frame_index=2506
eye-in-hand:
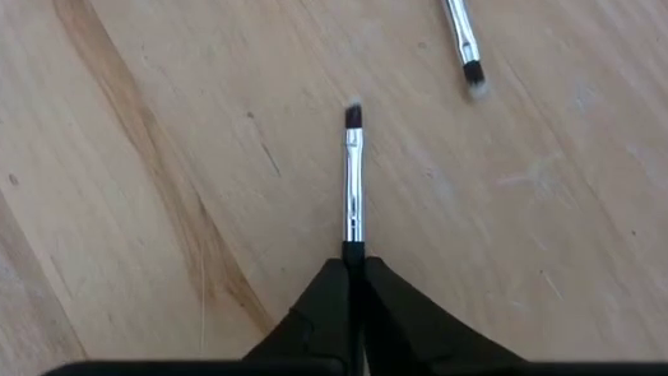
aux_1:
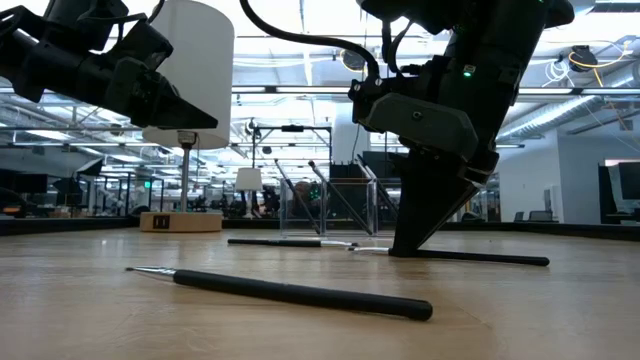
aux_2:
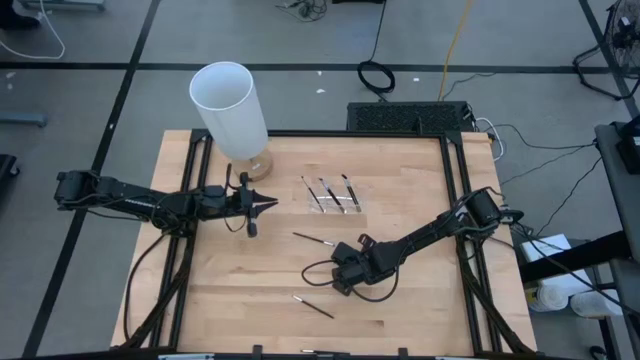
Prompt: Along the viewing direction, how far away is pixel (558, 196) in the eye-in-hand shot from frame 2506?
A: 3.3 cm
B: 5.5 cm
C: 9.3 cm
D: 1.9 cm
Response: C

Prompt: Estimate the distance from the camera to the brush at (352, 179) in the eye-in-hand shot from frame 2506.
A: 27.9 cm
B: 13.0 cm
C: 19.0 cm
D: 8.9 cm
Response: D

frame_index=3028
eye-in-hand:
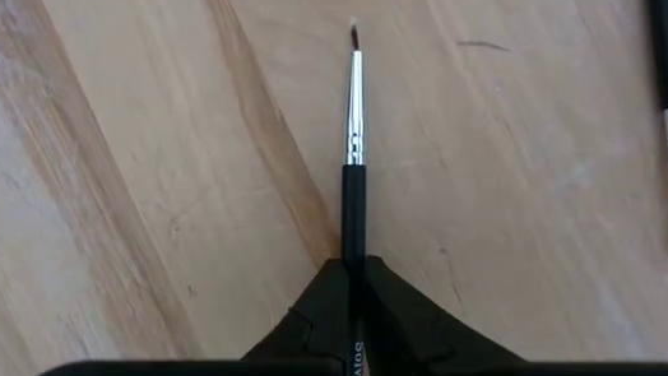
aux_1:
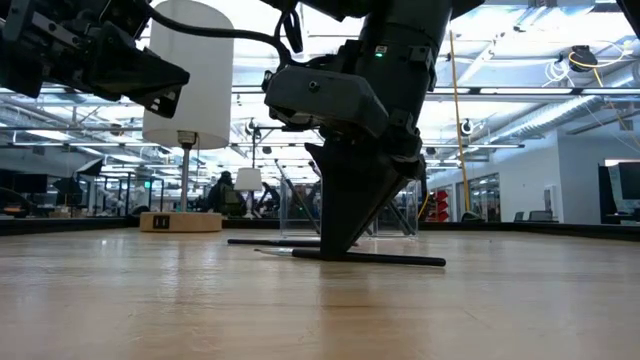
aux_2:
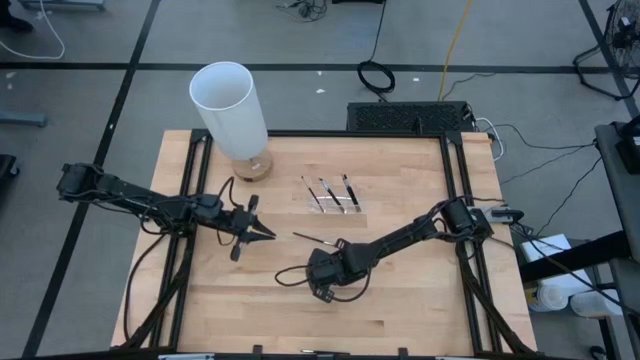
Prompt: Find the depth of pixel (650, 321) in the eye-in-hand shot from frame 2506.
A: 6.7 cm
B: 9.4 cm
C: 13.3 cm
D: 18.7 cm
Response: B

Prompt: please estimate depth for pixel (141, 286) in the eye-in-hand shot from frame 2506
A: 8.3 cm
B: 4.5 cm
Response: A

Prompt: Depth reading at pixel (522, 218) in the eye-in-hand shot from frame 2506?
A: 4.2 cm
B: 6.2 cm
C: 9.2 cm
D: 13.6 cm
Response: C

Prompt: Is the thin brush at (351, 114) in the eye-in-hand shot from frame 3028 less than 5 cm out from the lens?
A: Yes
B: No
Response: B

